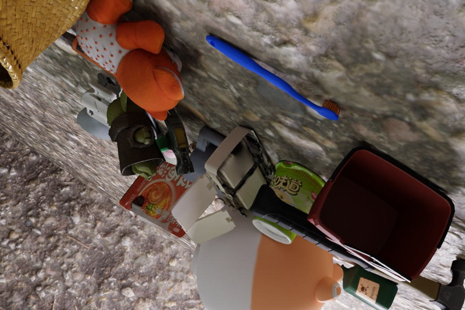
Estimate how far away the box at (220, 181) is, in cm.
67.1
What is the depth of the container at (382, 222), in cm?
49.0
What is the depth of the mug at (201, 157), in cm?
76.1
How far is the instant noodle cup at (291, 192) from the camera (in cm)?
67.4
